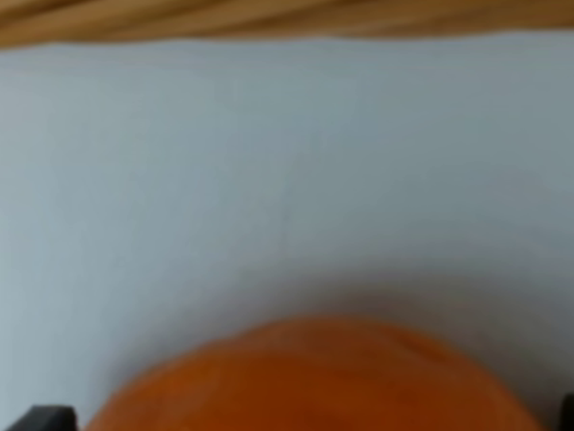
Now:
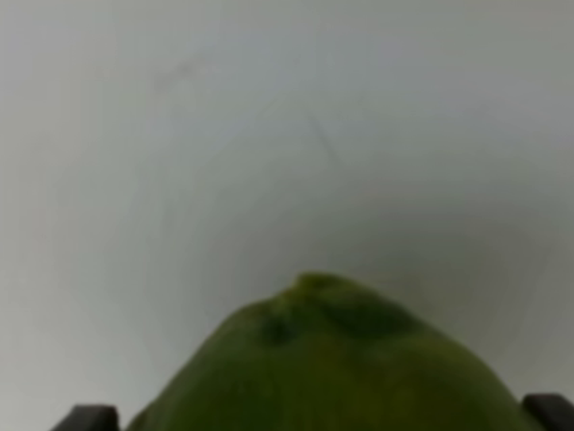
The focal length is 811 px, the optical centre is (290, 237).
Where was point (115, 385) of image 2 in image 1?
out of view
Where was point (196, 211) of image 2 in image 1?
out of view
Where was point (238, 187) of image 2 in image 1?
out of view
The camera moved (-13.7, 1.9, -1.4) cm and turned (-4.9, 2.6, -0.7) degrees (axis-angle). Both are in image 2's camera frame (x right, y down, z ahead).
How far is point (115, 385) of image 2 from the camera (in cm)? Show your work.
Match in image 1: out of view, so can't triangulate
Depth ≈ 15.6 cm
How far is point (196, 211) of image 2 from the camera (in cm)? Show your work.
Match in image 1: out of view, so can't triangulate
Depth ≈ 15.0 cm
